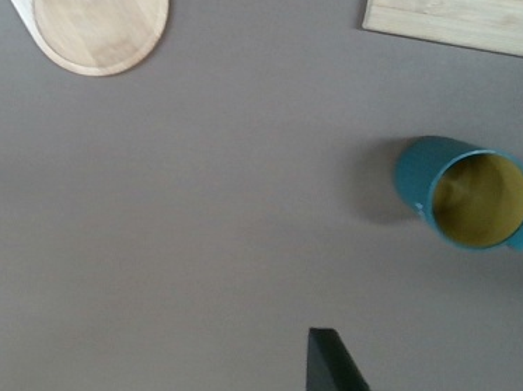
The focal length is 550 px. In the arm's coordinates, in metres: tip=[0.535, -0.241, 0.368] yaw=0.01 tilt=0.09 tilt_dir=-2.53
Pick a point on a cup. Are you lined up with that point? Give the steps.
Cup: pixel (471, 192)
Going straight down, the gripper lands at: (198, 164)
Gap right in the picture ≈ 0.254 m
Gap up in the picture ≈ -0.025 m
Picture right, in the arm's axes = (cos(yaw), sin(yaw)) = (cos(0.01), sin(0.01)) = (1.000, 0.010)
Picture up, in the arm's axes = (-sin(yaw), cos(yaw)) = (-0.010, 1.000)
Move = gap right × picture right + gap up × picture up = 0.254 × (1.000, 0.010) + (-0.025) × (-0.010, 1.000) = (0.254, -0.022) m
New position = tip + move = (0.535, -0.241) + (0.254, -0.022) = (0.789, -0.263) m
Length of the move = √(0.254² + (-0.022)²) = 0.255 m
Lined up (within 0.02 m)? 0.255 ≥ 0.02, so no
